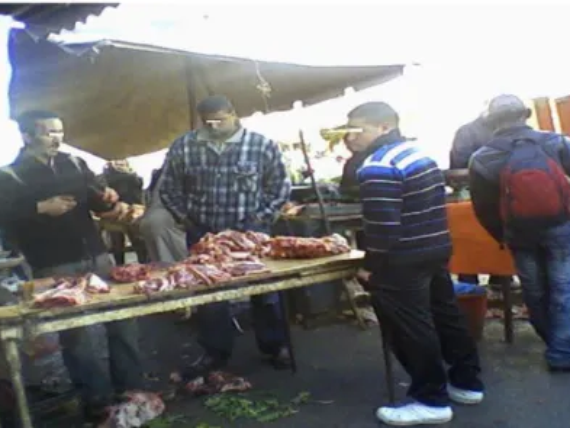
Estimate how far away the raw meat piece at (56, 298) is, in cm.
404.7
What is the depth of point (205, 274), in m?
4.598
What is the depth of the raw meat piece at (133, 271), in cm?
490.2
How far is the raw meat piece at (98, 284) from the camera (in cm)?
445.7
